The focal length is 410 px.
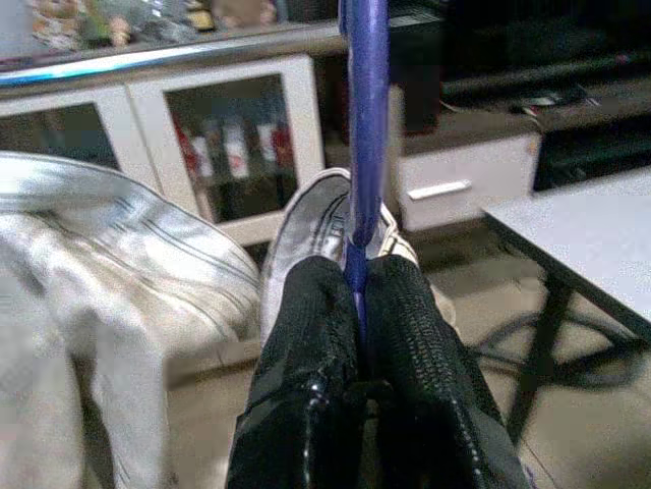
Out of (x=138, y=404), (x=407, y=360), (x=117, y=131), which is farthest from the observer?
(x=117, y=131)

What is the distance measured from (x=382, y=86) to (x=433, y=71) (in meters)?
0.887

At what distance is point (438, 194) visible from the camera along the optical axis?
92.5 cm

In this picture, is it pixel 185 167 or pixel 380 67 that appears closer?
pixel 380 67

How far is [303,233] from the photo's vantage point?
0.197m

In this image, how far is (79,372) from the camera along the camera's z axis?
28.0 cm

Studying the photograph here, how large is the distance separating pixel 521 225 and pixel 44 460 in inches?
16.46

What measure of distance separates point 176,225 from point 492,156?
2.619 feet

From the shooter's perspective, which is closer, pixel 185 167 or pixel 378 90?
pixel 378 90

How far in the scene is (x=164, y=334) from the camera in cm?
24.6

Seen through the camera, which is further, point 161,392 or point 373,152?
point 161,392

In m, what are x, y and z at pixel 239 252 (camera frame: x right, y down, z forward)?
(-0.073, 0.010, 0.355)

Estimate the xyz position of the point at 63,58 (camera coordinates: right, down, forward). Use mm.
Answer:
(-479, -334, 753)

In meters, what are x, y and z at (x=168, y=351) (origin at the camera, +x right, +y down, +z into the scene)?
(-0.094, 0.067, 0.247)

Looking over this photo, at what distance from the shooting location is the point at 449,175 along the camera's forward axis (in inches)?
35.99

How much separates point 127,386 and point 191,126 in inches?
27.52

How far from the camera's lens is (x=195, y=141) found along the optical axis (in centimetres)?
85.9

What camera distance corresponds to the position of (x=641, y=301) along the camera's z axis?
0.269m

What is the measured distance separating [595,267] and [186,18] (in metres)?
0.936

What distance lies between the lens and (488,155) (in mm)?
908

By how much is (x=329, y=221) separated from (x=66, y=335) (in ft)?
0.545

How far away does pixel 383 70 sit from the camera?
0.213ft

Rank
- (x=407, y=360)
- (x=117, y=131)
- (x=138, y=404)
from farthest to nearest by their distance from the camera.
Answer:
(x=117, y=131)
(x=138, y=404)
(x=407, y=360)
